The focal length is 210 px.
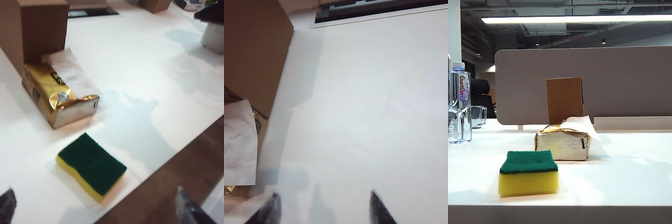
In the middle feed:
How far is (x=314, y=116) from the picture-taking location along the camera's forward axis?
38.8cm

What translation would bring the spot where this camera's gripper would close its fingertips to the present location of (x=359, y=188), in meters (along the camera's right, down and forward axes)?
(0.039, 0.075, 0.215)

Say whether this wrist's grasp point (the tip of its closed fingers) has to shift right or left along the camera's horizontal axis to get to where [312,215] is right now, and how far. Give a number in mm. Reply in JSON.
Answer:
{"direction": "left", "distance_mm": 29}

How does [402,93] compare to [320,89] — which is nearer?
[402,93]

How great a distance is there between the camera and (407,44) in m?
0.41

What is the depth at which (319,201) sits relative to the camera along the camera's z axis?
0.32 m

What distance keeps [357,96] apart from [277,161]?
0.581 feet

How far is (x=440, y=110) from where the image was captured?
0.33 meters

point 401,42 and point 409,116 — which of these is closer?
point 409,116

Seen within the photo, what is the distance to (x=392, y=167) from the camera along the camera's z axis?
1.024ft

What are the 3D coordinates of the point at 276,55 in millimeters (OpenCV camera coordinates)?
(-119, -113, 429)

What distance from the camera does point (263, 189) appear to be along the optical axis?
349 mm

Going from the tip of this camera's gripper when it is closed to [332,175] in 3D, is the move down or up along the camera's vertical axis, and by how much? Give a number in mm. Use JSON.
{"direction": "down", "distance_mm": 62}

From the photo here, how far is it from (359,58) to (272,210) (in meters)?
0.38

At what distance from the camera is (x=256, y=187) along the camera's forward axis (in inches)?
13.91

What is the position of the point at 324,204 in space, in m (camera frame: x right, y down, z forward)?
(-0.017, 0.135, 0.313)

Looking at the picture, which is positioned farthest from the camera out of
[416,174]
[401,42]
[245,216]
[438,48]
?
[401,42]

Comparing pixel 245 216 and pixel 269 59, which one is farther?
pixel 269 59

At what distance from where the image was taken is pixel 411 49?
15.79 inches

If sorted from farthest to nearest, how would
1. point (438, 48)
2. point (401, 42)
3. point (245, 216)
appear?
point (401, 42) > point (438, 48) > point (245, 216)

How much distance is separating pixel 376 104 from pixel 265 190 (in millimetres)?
231

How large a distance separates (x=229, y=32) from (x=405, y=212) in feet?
1.16

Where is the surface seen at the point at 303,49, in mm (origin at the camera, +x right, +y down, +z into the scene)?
(-73, -139, 475)

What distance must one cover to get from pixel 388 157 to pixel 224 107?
271 mm

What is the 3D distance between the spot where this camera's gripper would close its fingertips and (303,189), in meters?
0.25

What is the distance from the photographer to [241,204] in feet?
1.14

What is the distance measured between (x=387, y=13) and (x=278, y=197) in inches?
16.66
